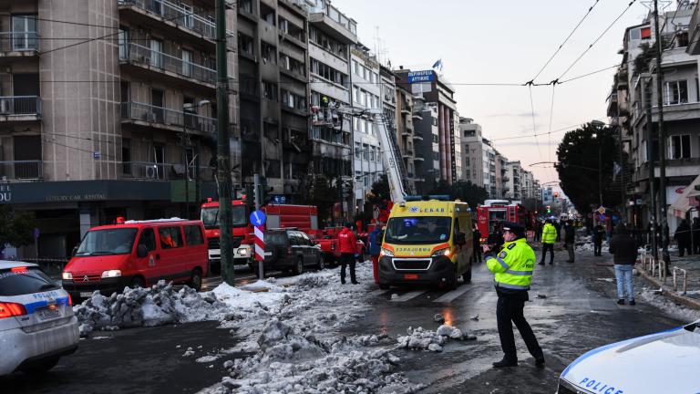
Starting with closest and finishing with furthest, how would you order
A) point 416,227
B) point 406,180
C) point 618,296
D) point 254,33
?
point 618,296
point 416,227
point 406,180
point 254,33

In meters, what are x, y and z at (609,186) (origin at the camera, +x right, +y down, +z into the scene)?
(26.83, -1.08, 68.75)

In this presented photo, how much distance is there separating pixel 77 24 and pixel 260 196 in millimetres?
19633

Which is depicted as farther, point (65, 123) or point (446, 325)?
point (65, 123)

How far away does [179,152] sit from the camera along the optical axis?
4147cm

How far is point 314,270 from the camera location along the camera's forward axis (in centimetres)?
2795

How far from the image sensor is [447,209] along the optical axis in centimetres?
1838

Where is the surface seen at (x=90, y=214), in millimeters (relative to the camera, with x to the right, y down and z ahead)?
(-13342, 914, 34188)

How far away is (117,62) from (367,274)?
65.3 feet

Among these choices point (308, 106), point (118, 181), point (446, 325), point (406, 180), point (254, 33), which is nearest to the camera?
point (446, 325)

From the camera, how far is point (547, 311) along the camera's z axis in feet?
43.5

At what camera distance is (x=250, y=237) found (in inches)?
1085

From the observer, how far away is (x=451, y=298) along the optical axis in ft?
51.7

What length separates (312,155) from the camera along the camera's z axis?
201 ft

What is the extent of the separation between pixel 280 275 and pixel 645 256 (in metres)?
13.2

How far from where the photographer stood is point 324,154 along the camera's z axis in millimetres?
63656

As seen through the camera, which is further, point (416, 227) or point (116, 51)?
point (116, 51)

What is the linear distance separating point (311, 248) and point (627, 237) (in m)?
14.9

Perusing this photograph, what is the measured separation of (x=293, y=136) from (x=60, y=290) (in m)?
50.1

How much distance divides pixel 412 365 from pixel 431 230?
9674 millimetres

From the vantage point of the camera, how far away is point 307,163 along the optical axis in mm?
60344

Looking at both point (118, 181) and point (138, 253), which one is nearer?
point (138, 253)

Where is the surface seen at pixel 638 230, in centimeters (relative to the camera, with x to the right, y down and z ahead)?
(1496, 173, 3447)
